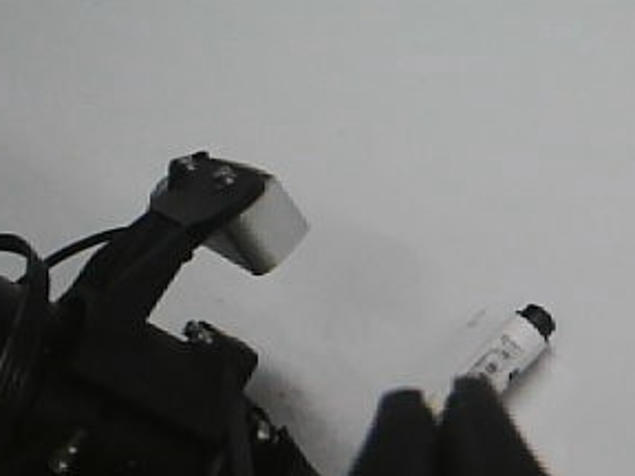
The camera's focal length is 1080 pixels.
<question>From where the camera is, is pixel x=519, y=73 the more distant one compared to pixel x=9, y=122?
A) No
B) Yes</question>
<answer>A) No</answer>
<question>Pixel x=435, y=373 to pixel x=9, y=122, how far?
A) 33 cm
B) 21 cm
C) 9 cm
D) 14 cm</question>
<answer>A) 33 cm</answer>
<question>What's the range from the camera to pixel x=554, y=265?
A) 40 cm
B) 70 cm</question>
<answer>A) 40 cm</answer>
